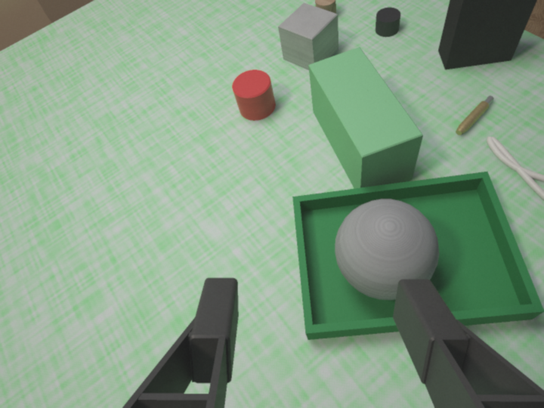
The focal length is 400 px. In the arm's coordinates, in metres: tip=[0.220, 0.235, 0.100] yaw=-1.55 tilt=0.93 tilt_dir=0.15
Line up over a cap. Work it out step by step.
Cap: pixel (387, 22)
Where the gripper would land if lowered vertically: (333, 378)
Offset right in the image ≈ 0.080 m
Offset up in the image ≈ 0.333 m
Image right, in the arm's axes = (cos(yaw), sin(yaw)) = (cos(-1.55), sin(-1.55)) = (0.021, -1.000)
Image up, in the arm's axes = (-sin(yaw), cos(yaw)) = (1.000, 0.021)
Move = offset right × image right + offset up × image up = 0.080 × (0.021, -1.000) + 0.333 × (1.000, 0.021) = (0.335, -0.073) m
New position = tip + move = (0.220, 0.235) + (0.335, -0.073) = (0.555, 0.162) m
Length of the move = √(0.335² + (-0.073)²) = 0.343 m
Lined up before the move (within 0.02 m)? 0.343 ≥ 0.02, so no
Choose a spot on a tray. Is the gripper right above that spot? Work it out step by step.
Tray: pixel (459, 276)
Where the gripper would land if lowered vertically: (333, 378)
Offset right in the image ≈ 0.093 m
Offset up in the image ≈ 0.065 m
Image right, in the arm's axes = (cos(yaw), sin(yaw)) = (cos(-1.55), sin(-1.55)) = (0.021, -1.000)
Image up, in the arm's axes = (-sin(yaw), cos(yaw)) = (1.000, 0.021)
Move = offset right × image right + offset up × image up = 0.093 × (0.021, -1.000) + 0.065 × (1.000, 0.021) = (0.067, -0.092) m
New position = tip + move = (0.220, 0.235) + (0.067, -0.092) = (0.287, 0.143) m
Length of the move = √(0.067² + (-0.092)²) = 0.114 m
Lined up (within 0.02 m)? 0.114 ≥ 0.02, so no
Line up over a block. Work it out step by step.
Block: pixel (363, 120)
Where the gripper would land if lowered vertically: (333, 378)
Offset right in the image ≈ 0.037 m
Offset up in the image ≈ 0.169 m
Image right, in the arm's axes = (cos(yaw), sin(yaw)) = (cos(-1.55), sin(-1.55)) = (0.021, -1.000)
Image up, in the arm's axes = (-sin(yaw), cos(yaw)) = (1.000, 0.021)
Move = offset right × image right + offset up × image up = 0.037 × (0.021, -1.000) + 0.169 × (1.000, 0.021) = (0.170, -0.033) m
New position = tip + move = (0.220, 0.235) + (0.170, -0.033) = (0.390, 0.202) m
Length of the move = √(0.170² + (-0.033)²) = 0.173 m
Lined up before the move (within 0.02 m)? 0.173 ≥ 0.02, so no
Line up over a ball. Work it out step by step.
Ball: pixel (385, 247)
Where the gripper would land if lowered vertically: (333, 378)
Offset right in the image ≈ 0.037 m
Offset up in the image ≈ 0.062 m
Image right, in the arm's axes = (cos(yaw), sin(yaw)) = (cos(-1.55), sin(-1.55)) = (0.021, -1.000)
Image up, in the arm's axes = (-sin(yaw), cos(yaw)) = (1.000, 0.021)
Move = offset right × image right + offset up × image up = 0.037 × (0.021, -1.000) + 0.062 × (1.000, 0.021) = (0.063, -0.036) m
New position = tip + move = (0.220, 0.235) + (0.063, -0.036) = (0.283, 0.199) m
Length of the move = √(0.063² + (-0.036)²) = 0.073 m
Lined up before the move (within 0.02 m)? 0.073 ≥ 0.02, so no
